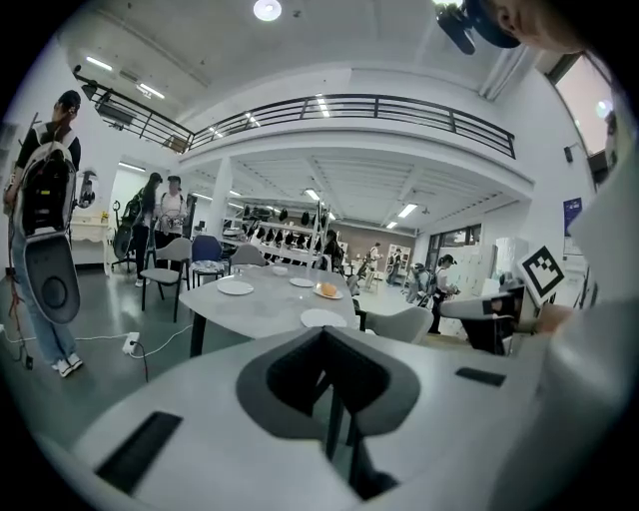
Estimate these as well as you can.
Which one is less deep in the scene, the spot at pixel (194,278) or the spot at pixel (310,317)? spot at pixel (310,317)
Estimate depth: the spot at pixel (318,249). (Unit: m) 2.71
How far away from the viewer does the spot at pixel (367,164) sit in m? 2.46
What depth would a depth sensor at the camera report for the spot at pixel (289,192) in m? 4.97
